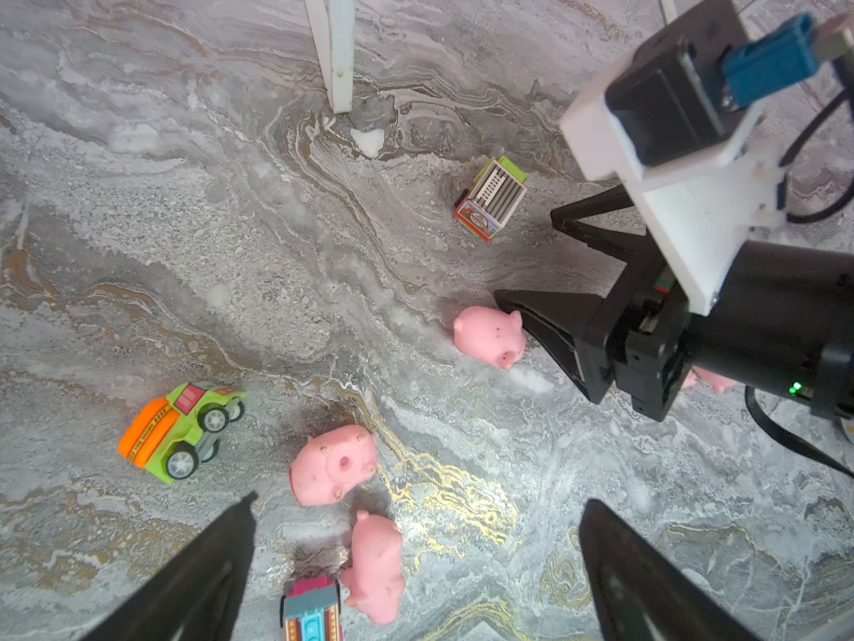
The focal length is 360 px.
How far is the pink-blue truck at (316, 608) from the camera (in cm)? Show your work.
Physical size ~ 2.8 cm
Opposite edges: (281, 608), (340, 608)
Size in pixels = 340 - 281 = 59 px
Distance from the camera = focal length * physical size / size in pixels = 360 * 2.8 / 59 = 17.1 cm
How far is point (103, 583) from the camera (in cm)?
17.9
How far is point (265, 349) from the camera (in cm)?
20.5
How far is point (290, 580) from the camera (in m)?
0.198
